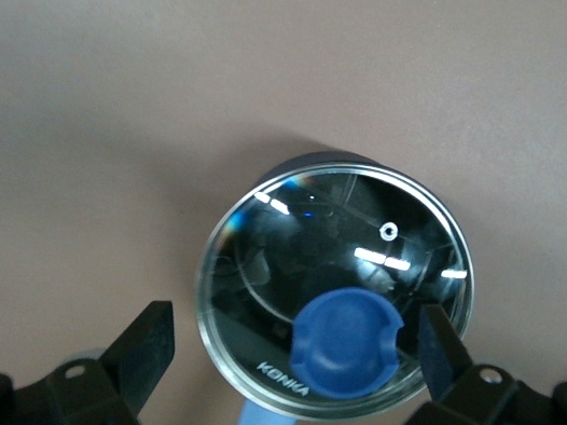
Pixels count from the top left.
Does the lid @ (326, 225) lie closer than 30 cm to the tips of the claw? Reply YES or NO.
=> YES
